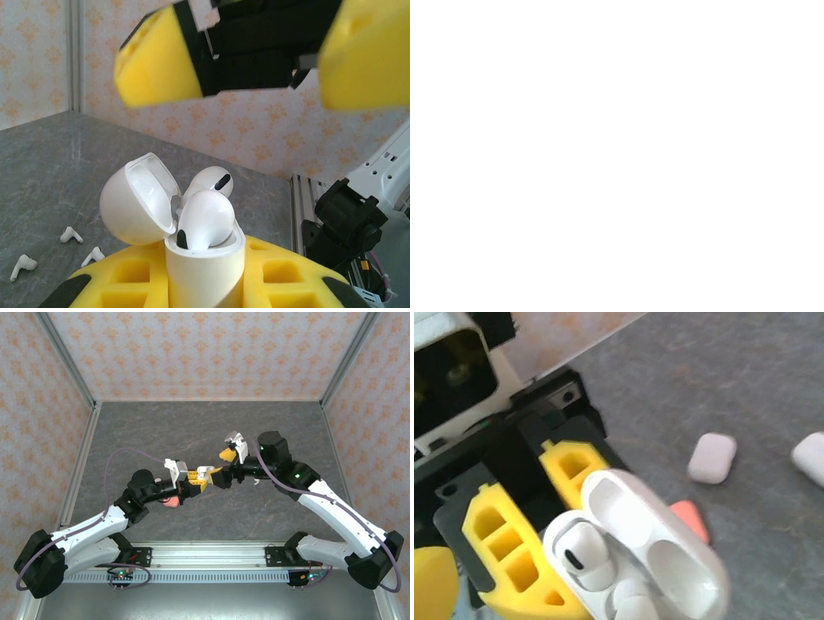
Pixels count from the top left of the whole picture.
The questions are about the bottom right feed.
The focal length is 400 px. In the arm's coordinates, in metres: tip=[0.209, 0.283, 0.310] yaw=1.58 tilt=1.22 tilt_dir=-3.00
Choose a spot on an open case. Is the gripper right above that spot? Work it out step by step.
Open case: pixel (659, 568)
Going straight down, the gripper lands at: (695, 611)
Gap right in the image ≈ -0.008 m
Gap up in the image ≈ 0.012 m
Image right, in the arm's axes = (cos(yaw), sin(yaw)) = (cos(1.58), sin(1.58)) = (-0.009, 1.000)
Image up, in the arm's axes = (-sin(yaw), cos(yaw)) = (-1.000, -0.009)
Move = gap right · image right + gap up · image up = -0.008 · (-0.009, 1.000) + 0.012 · (-1.000, -0.009) = (-0.012, -0.008) m
Goal = tip + move = (0.209, 0.283) + (-0.012, -0.008) = (0.197, 0.275) m
Length of the move = √((-0.012)² + (-0.008)²) = 0.014 m
Lined up (within 0.02 m)? 0.014 < 0.02, so yes
